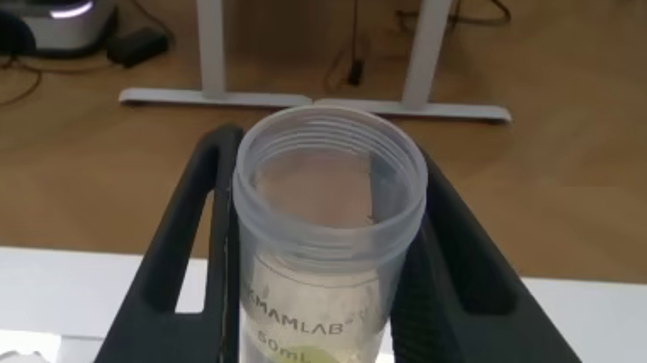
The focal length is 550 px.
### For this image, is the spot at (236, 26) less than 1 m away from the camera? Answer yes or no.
No.

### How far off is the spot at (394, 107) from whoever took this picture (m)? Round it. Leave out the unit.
1.7

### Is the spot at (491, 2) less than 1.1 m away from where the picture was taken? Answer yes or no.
No.

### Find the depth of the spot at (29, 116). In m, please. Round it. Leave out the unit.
1.6

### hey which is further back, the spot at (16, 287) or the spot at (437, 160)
spot at (437, 160)

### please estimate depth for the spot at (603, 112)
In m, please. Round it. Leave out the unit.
1.8

